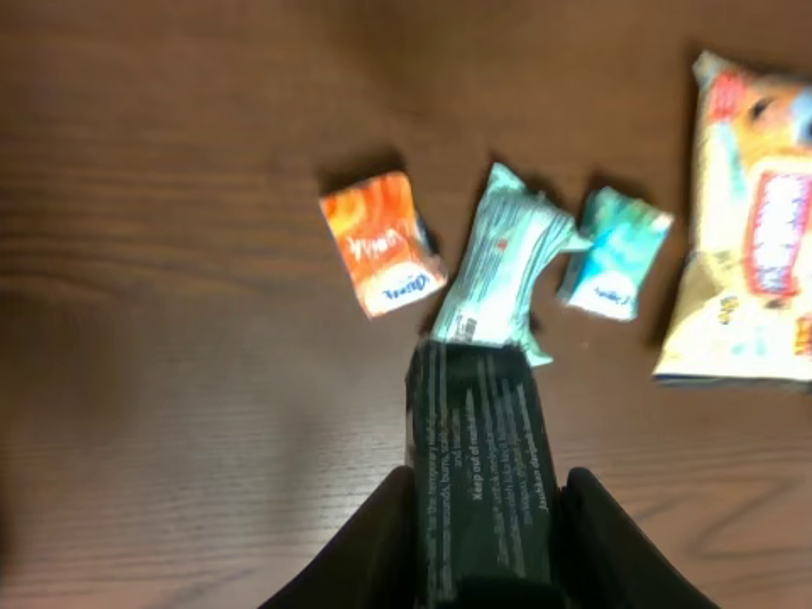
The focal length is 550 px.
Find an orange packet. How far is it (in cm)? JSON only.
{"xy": [369, 212], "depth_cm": 30.3}
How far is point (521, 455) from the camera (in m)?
0.086
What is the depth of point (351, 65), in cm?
31.7
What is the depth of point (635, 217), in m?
0.335
